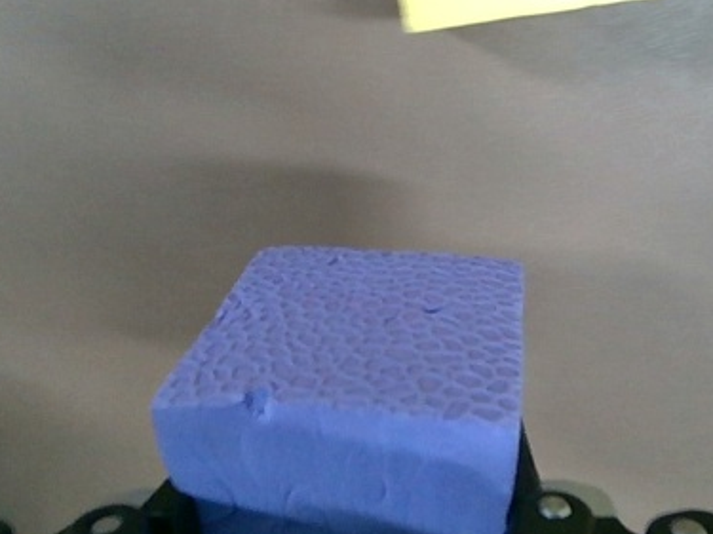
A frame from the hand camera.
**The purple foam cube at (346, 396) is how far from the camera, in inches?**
Close to 4.3 in.

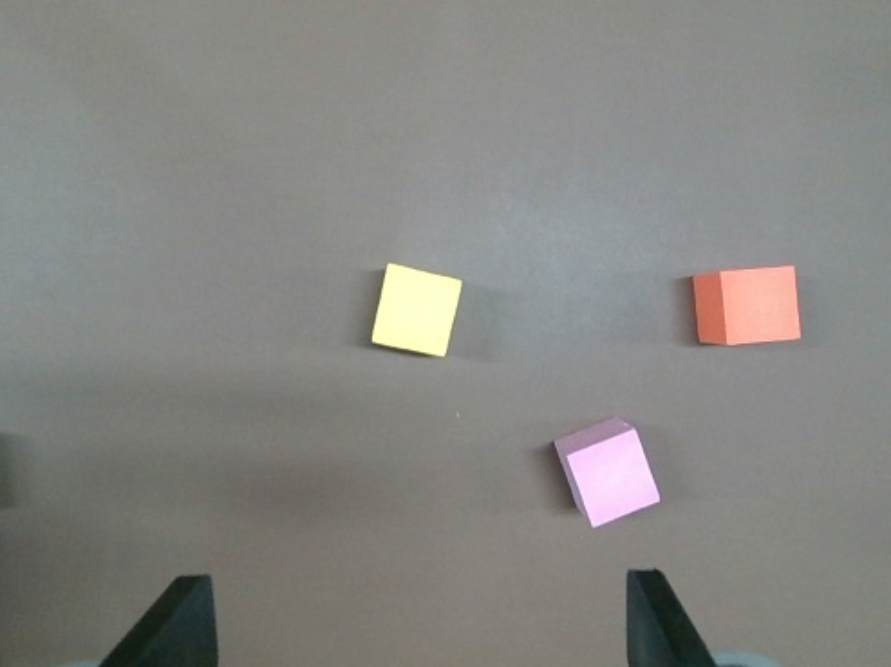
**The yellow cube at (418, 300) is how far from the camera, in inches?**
Close to 21.2 in.

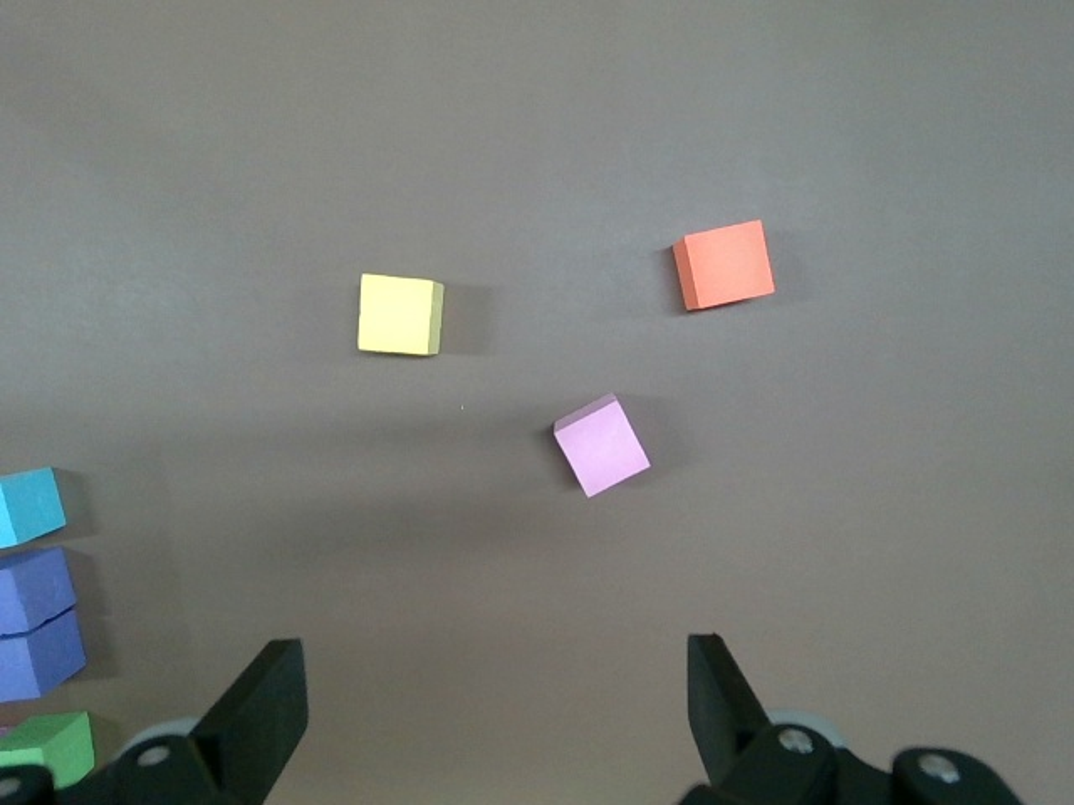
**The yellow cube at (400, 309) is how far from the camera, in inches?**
Close to 20.9 in.

